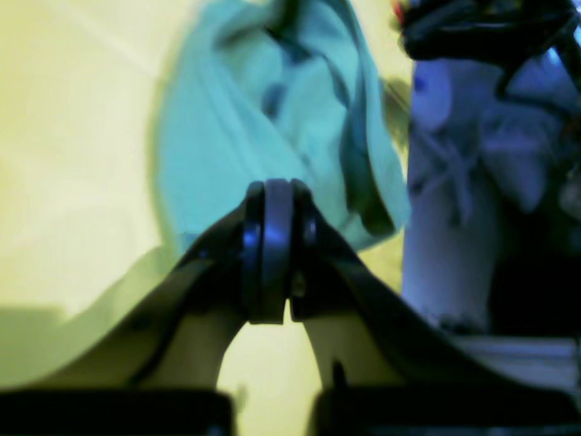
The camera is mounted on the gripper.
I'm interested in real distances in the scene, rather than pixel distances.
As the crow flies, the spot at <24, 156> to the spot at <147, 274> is 9.2 centimetres.
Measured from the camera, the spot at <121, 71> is 22.5 centimetres away.
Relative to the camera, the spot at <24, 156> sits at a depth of 17.4 centimetres.
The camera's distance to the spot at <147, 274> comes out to 19.8 centimetres.
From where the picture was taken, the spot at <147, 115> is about 22.8 centimetres away.
